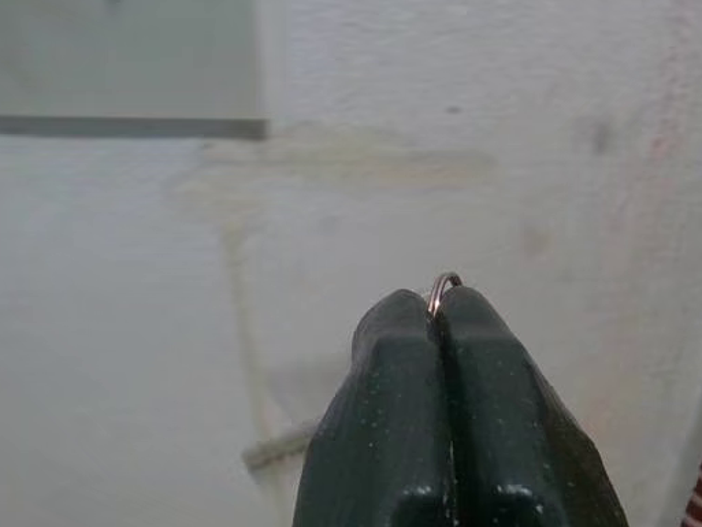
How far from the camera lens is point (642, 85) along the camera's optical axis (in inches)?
11.05

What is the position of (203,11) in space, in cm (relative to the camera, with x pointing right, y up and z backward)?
(-7.6, 12.9, -29.3)

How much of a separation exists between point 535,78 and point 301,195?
144 millimetres

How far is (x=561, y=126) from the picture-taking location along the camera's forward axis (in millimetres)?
295

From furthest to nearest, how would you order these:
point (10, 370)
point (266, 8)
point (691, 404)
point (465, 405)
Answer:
point (10, 370), point (691, 404), point (266, 8), point (465, 405)

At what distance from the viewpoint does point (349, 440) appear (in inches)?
2.42

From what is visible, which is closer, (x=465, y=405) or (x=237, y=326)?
(x=465, y=405)

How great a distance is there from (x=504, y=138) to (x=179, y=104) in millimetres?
180

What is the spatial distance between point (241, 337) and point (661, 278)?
268 mm

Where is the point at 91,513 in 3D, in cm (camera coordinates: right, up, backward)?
(-22.2, -21.4, -48.0)

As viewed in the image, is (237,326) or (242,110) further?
(237,326)

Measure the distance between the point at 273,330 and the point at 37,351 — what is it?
0.179 metres

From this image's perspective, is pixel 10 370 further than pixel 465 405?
Yes

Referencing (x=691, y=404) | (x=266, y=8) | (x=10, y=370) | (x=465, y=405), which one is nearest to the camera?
(x=465, y=405)

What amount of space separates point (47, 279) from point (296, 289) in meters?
0.170

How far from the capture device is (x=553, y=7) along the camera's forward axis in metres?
0.272

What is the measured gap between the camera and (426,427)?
61 mm

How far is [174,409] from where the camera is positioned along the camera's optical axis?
41.9cm

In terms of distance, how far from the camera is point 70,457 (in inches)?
17.90

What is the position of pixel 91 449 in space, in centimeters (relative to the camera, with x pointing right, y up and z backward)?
(-20.6, -14.8, -44.8)

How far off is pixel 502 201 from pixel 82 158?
0.248 meters

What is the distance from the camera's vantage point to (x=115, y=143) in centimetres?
33.2

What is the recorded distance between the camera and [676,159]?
293 millimetres
